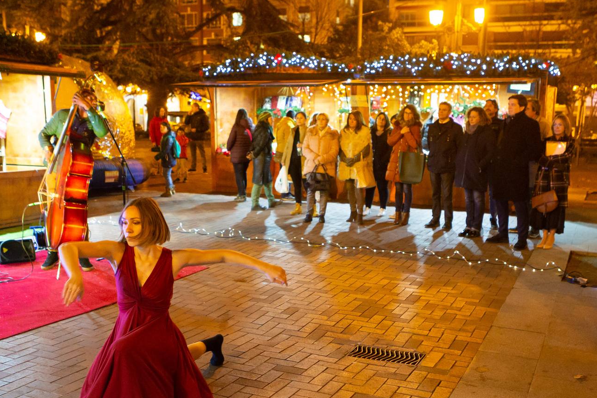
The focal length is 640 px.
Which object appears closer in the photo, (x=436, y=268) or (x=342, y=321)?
(x=342, y=321)

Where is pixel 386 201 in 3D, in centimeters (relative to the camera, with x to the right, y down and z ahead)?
(165, 6, 1212)

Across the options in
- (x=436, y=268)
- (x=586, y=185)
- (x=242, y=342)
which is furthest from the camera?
(x=586, y=185)

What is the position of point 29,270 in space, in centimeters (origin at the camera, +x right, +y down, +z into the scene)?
(-326, 88, 787)

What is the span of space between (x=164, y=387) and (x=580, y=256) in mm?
6814

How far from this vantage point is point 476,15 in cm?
1899

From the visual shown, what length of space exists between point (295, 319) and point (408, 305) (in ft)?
4.11

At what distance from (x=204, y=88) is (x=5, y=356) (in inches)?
446

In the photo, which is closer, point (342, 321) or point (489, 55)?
point (342, 321)

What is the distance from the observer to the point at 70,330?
578 centimetres

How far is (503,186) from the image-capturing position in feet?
30.2

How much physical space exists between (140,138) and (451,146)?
34.7 meters

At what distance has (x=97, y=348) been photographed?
5366mm

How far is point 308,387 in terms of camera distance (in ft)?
15.0

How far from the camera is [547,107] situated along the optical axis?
43.3ft

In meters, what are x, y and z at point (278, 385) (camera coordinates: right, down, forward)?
(-0.15, 1.35, 4.58)

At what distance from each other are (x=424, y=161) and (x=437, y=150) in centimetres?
110

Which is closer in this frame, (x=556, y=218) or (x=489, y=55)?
(x=556, y=218)

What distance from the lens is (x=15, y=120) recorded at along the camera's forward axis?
11.7m

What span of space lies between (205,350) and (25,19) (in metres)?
21.4

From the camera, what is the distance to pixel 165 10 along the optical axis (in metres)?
21.9

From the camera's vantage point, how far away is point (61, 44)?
21.7 meters

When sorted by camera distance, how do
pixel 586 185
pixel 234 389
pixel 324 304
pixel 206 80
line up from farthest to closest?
pixel 586 185, pixel 206 80, pixel 324 304, pixel 234 389
